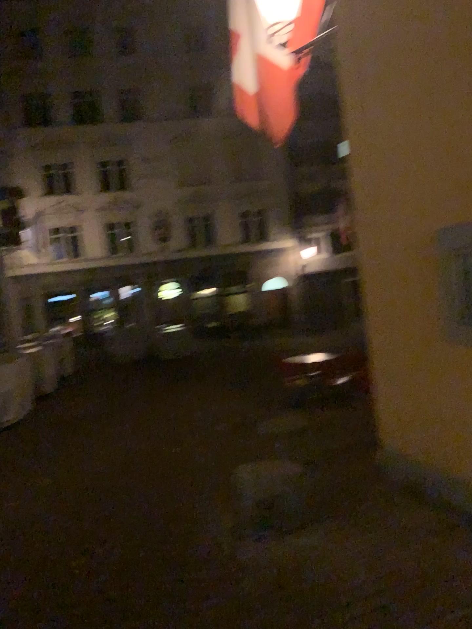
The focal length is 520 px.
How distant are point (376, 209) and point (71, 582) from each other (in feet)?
10.3

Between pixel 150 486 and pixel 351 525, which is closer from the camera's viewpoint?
pixel 351 525

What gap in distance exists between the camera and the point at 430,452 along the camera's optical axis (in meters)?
3.57

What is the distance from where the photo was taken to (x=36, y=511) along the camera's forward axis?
13.7 feet

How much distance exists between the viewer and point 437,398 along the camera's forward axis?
11.2 ft

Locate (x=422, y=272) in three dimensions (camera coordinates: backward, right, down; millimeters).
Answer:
(-3389, 1216, -226)

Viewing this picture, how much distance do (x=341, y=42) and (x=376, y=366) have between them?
2.47m

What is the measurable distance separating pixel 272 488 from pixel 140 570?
101 cm

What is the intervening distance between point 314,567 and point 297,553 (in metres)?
0.20

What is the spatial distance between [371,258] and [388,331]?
0.57 meters

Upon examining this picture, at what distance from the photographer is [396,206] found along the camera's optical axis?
11.6 ft

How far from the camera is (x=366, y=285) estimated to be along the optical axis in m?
4.02

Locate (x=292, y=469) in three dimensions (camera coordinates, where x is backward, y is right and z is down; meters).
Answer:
(-3.70, 0.41, 1.14)

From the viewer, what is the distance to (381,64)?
3510mm

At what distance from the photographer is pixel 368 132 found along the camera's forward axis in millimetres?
3734

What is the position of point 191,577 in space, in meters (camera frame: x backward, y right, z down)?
(-3.01, -0.25, 1.55)

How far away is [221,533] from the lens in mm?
3602

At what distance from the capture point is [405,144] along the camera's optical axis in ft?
11.0

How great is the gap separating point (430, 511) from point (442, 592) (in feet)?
2.94
